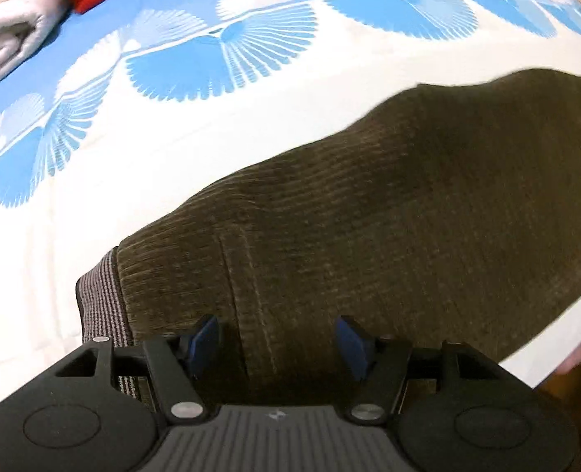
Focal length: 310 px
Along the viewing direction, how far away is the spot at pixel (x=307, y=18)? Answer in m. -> 0.354 metres.
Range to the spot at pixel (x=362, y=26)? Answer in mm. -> 339 millimetres.
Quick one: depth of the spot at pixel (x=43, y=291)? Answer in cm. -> 24.6 centimetres.
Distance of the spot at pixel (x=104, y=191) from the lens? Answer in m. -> 0.279 metres.
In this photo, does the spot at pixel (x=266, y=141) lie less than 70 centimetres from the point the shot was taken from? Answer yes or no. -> Yes.
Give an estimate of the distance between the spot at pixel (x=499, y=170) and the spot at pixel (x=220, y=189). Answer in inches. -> 8.4 inches.
